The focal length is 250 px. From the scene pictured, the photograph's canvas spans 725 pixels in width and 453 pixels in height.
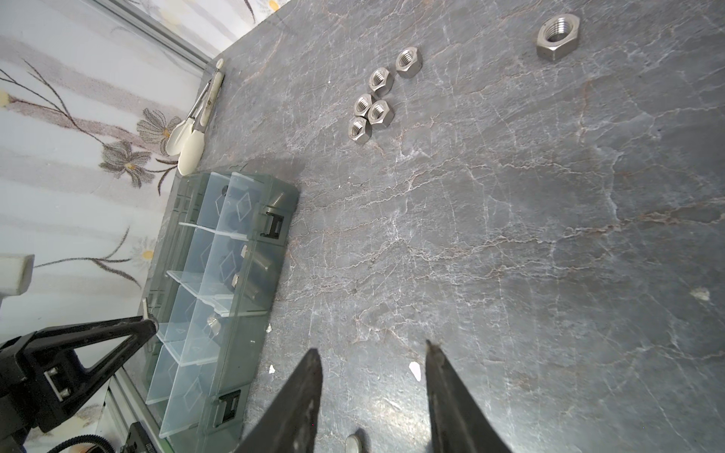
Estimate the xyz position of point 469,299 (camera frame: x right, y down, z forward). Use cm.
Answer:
(7.0, 5.6, 18.5)

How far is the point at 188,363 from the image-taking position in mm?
298

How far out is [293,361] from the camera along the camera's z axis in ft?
0.89

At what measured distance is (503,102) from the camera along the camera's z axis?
0.659ft

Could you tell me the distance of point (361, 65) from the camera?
1.012 ft

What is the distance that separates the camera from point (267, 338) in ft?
0.99

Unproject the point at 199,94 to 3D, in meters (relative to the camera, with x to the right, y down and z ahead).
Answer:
(-0.462, -0.307, 0.686)

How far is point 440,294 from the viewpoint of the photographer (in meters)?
0.20

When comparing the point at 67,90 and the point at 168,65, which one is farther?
the point at 168,65

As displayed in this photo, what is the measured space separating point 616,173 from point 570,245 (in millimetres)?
48

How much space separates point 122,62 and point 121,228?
0.35 metres

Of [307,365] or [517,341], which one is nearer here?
[307,365]

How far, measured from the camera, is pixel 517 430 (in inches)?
6.08

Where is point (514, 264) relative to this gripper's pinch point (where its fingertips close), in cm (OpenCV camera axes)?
(9.8, -2.0, 7.9)

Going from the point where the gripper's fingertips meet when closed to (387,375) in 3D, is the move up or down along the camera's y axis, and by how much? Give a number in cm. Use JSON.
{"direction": "down", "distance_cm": 7.0}

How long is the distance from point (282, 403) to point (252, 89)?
52.2 cm

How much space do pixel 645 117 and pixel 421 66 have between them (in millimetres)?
174

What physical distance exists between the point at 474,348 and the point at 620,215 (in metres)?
0.12

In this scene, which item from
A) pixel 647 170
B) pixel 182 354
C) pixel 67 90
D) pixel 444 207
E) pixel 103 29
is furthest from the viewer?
pixel 103 29

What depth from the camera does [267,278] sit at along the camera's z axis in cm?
29.9

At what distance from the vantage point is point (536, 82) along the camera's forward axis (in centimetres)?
19.0

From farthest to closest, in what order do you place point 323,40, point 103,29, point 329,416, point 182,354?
point 103,29
point 323,40
point 182,354
point 329,416

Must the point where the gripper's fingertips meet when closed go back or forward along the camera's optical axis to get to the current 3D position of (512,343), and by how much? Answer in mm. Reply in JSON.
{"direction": "forward", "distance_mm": 70}

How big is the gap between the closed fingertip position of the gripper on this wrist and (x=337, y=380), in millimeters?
170

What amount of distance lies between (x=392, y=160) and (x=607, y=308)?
0.18m

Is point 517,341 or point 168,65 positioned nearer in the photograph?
point 517,341

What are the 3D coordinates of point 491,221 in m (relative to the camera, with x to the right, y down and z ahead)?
(0.088, 0.003, 0.187)
